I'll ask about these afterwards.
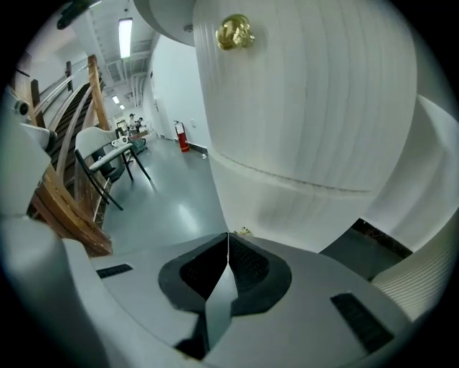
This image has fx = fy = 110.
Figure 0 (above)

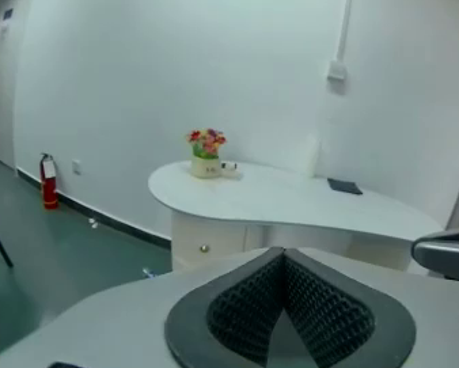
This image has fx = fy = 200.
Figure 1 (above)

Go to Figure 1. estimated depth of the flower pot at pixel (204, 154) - 32 inches
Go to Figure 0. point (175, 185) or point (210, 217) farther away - point (175, 185)
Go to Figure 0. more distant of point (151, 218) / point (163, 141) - point (163, 141)
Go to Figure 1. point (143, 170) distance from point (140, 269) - 24 inches
